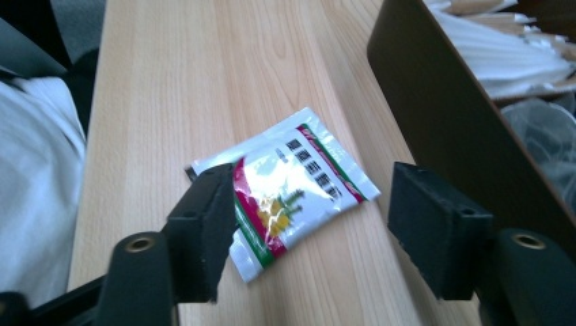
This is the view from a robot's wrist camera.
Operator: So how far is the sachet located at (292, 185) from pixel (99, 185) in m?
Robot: Approximately 0.103m
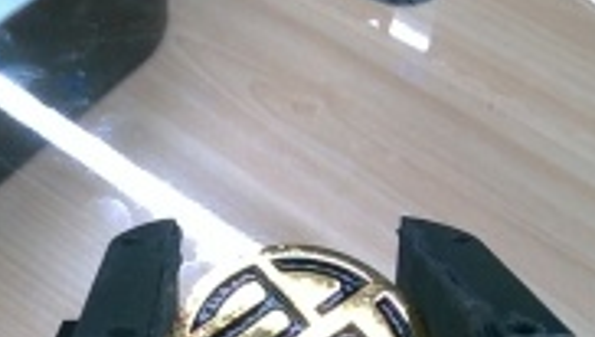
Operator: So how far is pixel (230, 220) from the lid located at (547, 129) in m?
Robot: Approximately 0.139m
